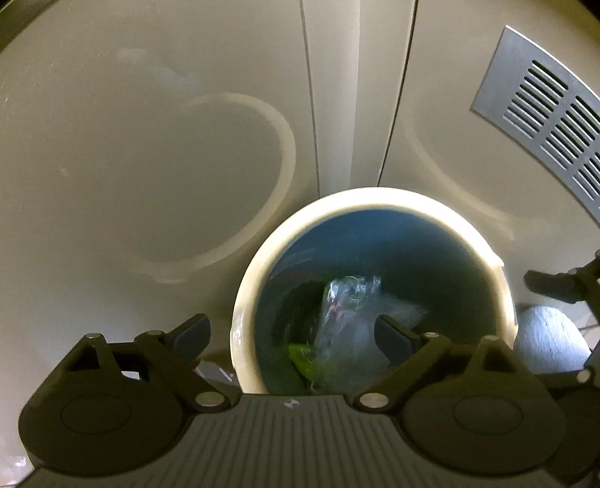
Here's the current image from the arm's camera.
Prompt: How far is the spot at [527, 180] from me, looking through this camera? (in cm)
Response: 20.1

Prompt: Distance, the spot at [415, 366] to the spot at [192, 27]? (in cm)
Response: 17.9

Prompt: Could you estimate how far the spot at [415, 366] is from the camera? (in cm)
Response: 7.8

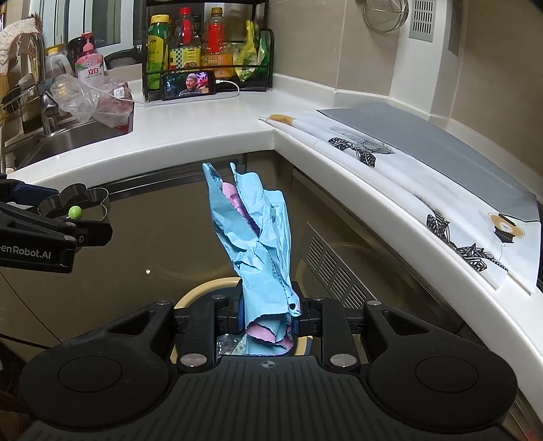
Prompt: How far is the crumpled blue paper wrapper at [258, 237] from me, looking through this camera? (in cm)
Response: 14.8

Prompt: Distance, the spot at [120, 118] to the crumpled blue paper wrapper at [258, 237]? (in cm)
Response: 70.3

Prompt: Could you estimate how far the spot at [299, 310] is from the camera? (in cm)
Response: 10.2

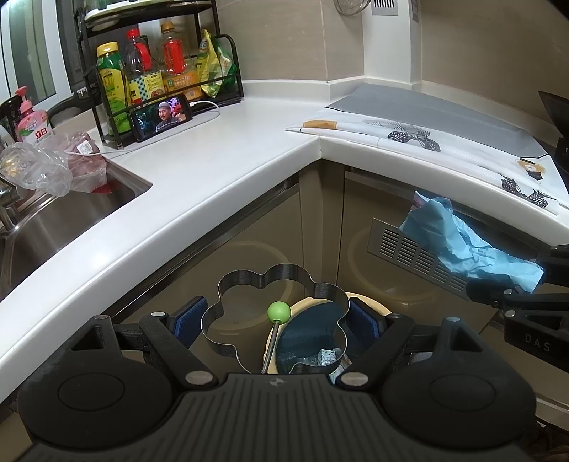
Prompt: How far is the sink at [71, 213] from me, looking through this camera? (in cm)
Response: 49.4

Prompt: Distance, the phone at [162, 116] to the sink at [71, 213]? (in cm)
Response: 33.4

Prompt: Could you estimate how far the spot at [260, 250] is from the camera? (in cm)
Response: 42.7

